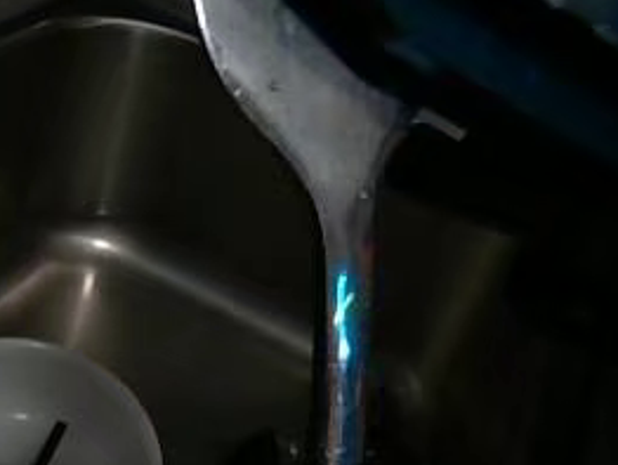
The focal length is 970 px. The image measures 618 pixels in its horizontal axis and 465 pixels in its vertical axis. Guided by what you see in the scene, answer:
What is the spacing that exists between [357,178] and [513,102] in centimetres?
1.5

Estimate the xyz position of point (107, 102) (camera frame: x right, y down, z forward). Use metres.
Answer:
(-0.130, -0.082, 0.616)

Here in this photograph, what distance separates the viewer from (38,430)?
52.1 centimetres

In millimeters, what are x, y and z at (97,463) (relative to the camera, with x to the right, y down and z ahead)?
(-119, 129, 517)

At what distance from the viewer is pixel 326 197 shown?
87 mm

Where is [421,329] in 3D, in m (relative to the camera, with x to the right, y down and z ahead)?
(0.070, 0.063, 0.616)

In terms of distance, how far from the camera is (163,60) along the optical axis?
2.000 ft

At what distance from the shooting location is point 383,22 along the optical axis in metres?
0.082

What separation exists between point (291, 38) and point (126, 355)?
0.538 m

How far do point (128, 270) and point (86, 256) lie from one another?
1.18 inches

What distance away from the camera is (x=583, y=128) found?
86 millimetres

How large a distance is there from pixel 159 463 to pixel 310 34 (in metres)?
0.458

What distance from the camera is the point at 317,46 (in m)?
0.084

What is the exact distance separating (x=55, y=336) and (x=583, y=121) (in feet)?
1.793

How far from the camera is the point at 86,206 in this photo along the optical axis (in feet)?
2.105

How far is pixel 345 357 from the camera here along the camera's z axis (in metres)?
0.091

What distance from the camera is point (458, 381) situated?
595 mm

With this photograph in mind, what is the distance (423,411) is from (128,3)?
0.322 metres
